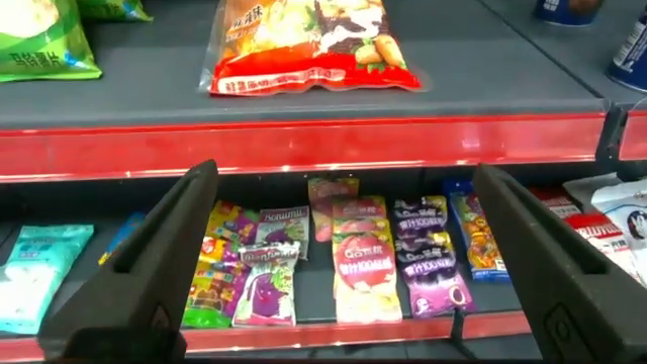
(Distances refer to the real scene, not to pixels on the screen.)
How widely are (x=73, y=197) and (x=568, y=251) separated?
90.1cm

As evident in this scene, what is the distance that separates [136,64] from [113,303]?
0.328m

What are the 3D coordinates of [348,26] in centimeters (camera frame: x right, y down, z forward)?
(2.2, -13.1, 26.6)

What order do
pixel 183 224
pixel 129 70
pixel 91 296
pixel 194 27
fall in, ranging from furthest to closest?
pixel 194 27
pixel 129 70
pixel 183 224
pixel 91 296

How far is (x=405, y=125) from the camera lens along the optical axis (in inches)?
10.16

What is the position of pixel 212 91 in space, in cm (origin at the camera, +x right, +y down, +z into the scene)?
(-9.0, -8.2, 27.6)

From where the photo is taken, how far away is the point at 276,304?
0.562m

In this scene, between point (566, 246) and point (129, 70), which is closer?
point (566, 246)

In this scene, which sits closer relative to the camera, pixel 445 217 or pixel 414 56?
pixel 414 56

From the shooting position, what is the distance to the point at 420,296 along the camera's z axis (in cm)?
57.9

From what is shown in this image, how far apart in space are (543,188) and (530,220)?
807 mm

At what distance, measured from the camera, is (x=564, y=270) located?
0.079m

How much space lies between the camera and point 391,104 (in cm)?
26.2

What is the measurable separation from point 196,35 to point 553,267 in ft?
1.316

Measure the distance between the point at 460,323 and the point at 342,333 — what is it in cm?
20.5

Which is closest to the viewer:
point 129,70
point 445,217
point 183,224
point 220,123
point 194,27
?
point 183,224

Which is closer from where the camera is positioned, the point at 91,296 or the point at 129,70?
the point at 91,296

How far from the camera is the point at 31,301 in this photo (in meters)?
0.586

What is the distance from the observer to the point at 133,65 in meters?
0.325

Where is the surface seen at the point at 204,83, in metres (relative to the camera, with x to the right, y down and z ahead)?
(-0.099, -0.091, 0.283)

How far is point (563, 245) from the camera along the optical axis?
8.7cm

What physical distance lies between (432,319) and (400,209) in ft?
0.740

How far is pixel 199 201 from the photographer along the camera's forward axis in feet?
0.348
